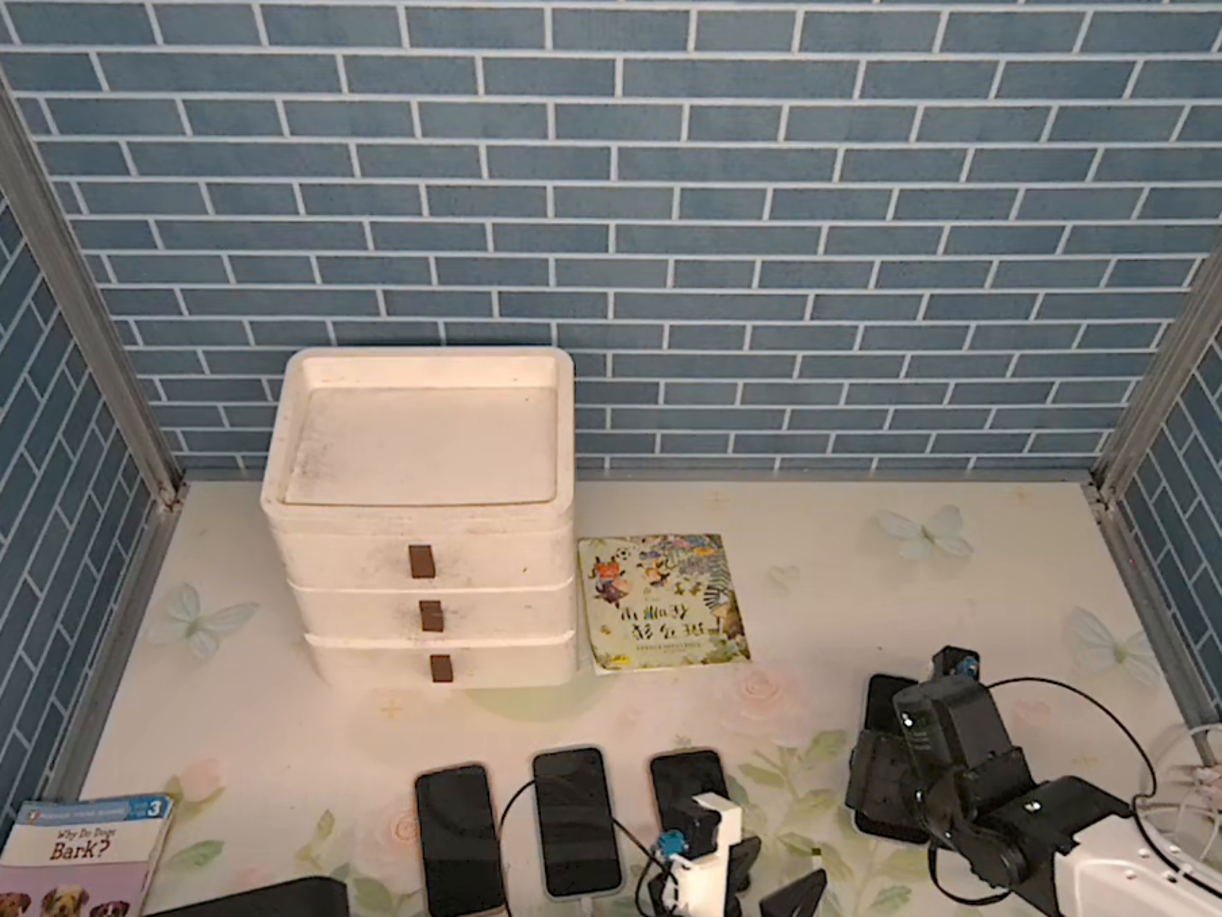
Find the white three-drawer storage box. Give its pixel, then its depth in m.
(419, 506), 0.864 m
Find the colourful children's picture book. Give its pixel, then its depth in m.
(658, 602), 1.107 m
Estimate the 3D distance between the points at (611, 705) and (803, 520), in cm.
34.6
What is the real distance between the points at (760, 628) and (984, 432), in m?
0.39
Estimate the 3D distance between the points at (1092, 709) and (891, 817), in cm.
17.9
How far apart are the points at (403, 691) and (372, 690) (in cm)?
3.2
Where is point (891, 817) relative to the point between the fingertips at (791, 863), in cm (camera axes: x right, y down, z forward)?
8.6, -2.6, 3.4
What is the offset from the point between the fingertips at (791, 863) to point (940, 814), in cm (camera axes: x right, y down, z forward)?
9.6, -5.1, -5.3
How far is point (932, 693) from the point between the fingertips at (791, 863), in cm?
17.3
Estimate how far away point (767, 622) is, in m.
1.11
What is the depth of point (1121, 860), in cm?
57.1
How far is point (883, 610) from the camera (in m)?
1.12
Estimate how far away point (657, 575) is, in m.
1.13
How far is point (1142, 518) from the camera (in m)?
1.23
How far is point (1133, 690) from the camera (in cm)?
105.2
